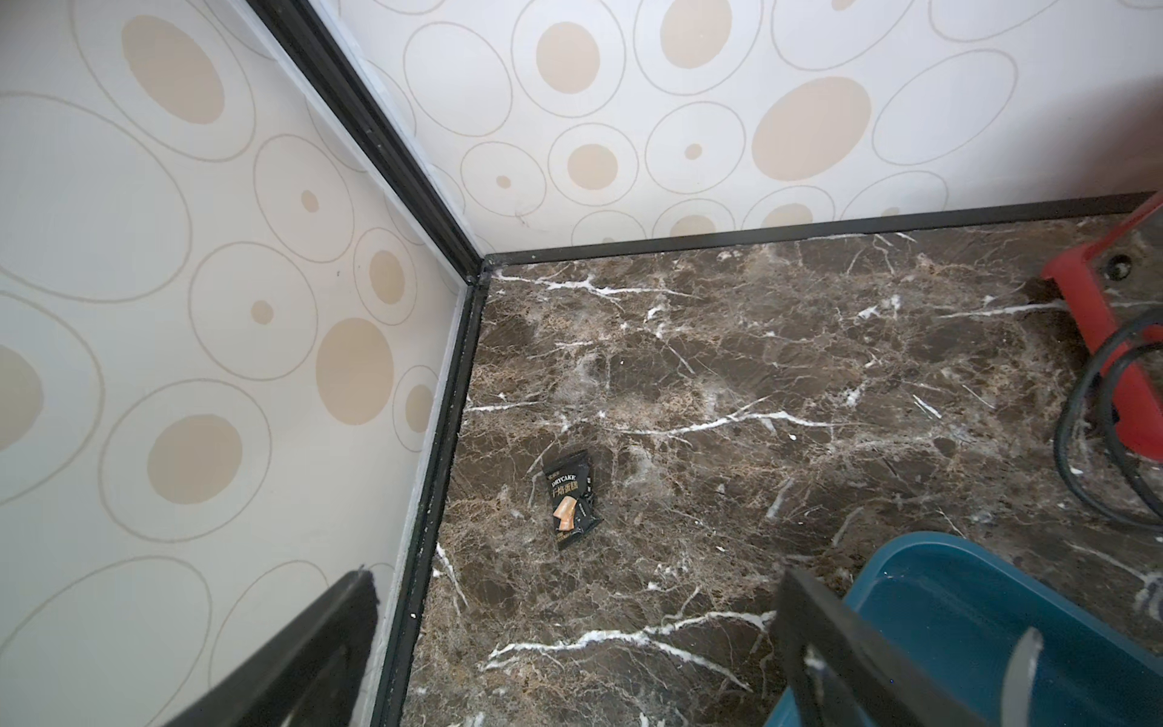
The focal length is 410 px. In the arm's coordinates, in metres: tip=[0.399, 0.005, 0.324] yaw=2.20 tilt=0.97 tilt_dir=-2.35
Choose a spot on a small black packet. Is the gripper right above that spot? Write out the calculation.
Small black packet: at (567, 473)
Going straight down, the gripper lands at: (659, 590)
Gap right in the image ≈ -0.080 m
Gap up in the image ≈ 0.098 m
Image right, in the arm's axes = (cos(yaw), sin(yaw)) = (cos(2.20), sin(2.20)) = (-0.589, 0.808)
Image up, in the arm's axes = (-sin(yaw), cos(yaw)) = (-0.808, -0.589)
Move = gap right × image right + gap up × image up = -0.080 × (-0.589, 0.808) + 0.098 × (-0.808, -0.589) = (-0.032, -0.122) m
Target = tip + move = (0.399, 0.005) + (-0.032, -0.122) = (0.367, -0.117) m
Distance to move = √((-0.032)² + (-0.122)²) = 0.126 m
Lined up (within 0.02 m)? 0.126 ≥ 0.02, so no
